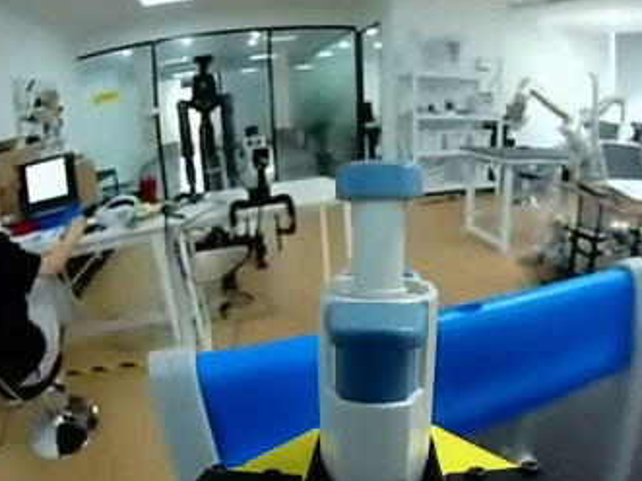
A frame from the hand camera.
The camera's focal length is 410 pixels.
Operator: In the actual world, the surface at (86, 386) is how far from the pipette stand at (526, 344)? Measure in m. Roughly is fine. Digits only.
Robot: 2.10
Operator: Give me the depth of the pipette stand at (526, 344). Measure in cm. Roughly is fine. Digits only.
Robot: 19
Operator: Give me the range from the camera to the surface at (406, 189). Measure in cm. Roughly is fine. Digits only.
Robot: 8
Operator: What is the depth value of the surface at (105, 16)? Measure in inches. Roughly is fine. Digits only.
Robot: 158
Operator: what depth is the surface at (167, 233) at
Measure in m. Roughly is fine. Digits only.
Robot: 1.59
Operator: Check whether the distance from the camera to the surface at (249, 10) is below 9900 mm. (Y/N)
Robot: Y.
